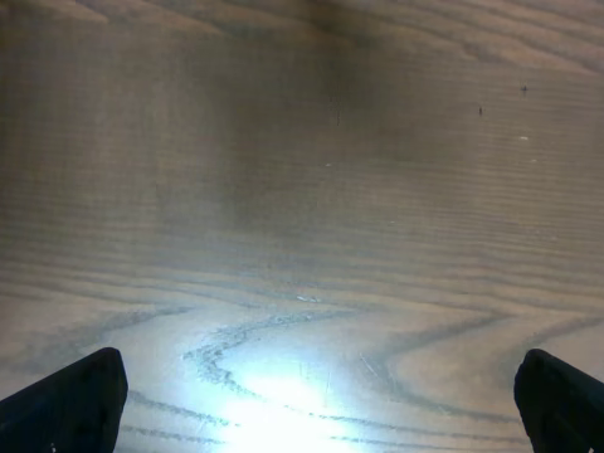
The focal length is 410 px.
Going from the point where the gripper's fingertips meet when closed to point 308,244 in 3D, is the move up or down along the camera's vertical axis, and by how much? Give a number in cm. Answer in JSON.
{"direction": "up", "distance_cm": 2.2}

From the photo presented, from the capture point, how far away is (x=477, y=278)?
0.943 feet

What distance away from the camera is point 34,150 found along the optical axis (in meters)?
0.26

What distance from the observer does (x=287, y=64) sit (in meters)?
0.28

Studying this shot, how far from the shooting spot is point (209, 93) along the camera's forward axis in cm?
27.3

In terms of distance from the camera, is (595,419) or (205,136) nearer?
(595,419)

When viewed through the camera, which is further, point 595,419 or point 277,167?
point 277,167

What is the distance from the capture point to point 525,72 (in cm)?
29.1

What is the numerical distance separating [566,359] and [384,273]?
0.15 metres

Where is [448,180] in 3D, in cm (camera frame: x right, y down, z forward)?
(10.4, -3.3, 28.6)

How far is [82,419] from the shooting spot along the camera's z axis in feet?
0.27

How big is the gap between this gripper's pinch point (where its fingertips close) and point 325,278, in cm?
18.4

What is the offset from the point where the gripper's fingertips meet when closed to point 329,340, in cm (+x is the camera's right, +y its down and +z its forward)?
(1.5, 4.4, 18.4)

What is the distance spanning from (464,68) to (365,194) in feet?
0.38

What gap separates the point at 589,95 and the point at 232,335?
314mm

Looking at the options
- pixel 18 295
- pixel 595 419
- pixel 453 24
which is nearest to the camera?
pixel 595 419

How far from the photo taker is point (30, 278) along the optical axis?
0.863 feet

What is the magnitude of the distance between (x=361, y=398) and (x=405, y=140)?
18.2cm

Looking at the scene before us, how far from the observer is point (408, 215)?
284 millimetres

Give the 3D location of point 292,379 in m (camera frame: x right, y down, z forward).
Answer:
(-0.006, 0.103, 0.276)

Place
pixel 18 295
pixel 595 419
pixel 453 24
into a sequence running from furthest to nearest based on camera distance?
pixel 453 24 → pixel 18 295 → pixel 595 419

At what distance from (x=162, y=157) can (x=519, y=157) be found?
250 mm

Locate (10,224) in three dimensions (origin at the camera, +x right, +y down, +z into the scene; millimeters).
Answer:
(-183, -1, 262)

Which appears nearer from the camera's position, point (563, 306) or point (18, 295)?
point (18, 295)

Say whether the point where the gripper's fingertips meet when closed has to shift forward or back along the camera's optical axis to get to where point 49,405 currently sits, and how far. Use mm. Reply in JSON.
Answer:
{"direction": "back", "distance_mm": 22}

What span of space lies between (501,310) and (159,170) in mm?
257

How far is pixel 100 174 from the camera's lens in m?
0.27
